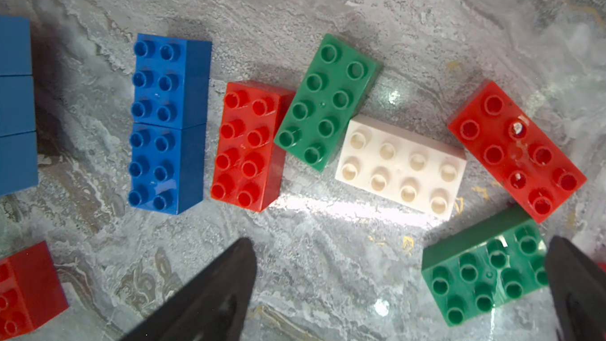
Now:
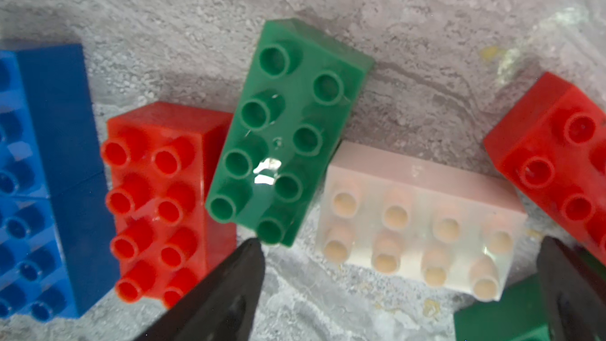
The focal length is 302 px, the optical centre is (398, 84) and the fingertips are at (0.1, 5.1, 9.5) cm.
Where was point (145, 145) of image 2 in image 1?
[247, 99]
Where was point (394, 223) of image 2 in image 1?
[385, 156]
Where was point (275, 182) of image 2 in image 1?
[319, 125]
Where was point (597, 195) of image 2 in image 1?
[506, 148]
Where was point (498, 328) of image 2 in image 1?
[449, 250]
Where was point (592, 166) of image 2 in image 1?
[503, 129]
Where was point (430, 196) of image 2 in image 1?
[409, 143]
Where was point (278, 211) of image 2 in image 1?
[317, 143]
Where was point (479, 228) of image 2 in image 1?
[437, 163]
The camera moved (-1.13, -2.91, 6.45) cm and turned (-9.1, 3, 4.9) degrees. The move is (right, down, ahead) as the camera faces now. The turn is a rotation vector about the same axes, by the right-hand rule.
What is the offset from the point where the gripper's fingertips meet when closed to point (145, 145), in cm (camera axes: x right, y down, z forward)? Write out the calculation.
Match in image 1: (247, 99)
Lens distortion: small
Corrected for the turn = (247, 99) rotated by (9.1, -3, -4.9) degrees = (226, 65)
Disparity in x = 226 - 145 = 81 px
Pixels from centre = 226 - 398 = -172 px
Depth = (focal length * move right - pixels from centre * move ahead) / disparity = (302 * (-1.13) - (-172) * 6.45) / 81 = (-341.26 - (-1109.4)) / 81 = 768.14 / 81 = 9.5 cm
Right of the camera = (x - centre x) * depth / focal length = (145 - 398) * 9.5 / 302 = -8.0 cm
Down from the camera = (y - centre y) * depth / focal length = (145 - 84) * 9.5 / 302 = 1.9 cm
From the fingertips = (right, down, depth) - fingertips = (-8.0, 1.9, 9.5) - (0.1, 5.1, 9.5) = (-8.1, -3.2, 0.0) cm
Between the fingers? no
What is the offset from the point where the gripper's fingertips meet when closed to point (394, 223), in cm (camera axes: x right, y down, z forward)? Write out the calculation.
Match in image 1: (385, 156)
Lens distortion: small
Corrected for the turn = (385, 156) rotated by (9.1, -3, -4.9) degrees = (374, 108)
Disparity in y = 108 - 223 = -115 px
Pixels from centre = 108 - 84 = 24 px
Depth = (focal length * move down - pixels from centre * move ahead) / disparity = (302 * (-2.91) - 24 * 6.45) / (-115) = (-878.82 - 154.8) / (-115) = -1033.62 / (-115) = 9.0 cm
Right of the camera ≈ -0.1 cm
Down from the camera ≈ 3.8 cm
From the fingertips = (right, down, depth) - fingertips = (-0.1, 3.8, 9.0) - (0.1, 5.1, 9.5) = (-0.2, -1.3, -0.5) cm
Between the fingers? maybe
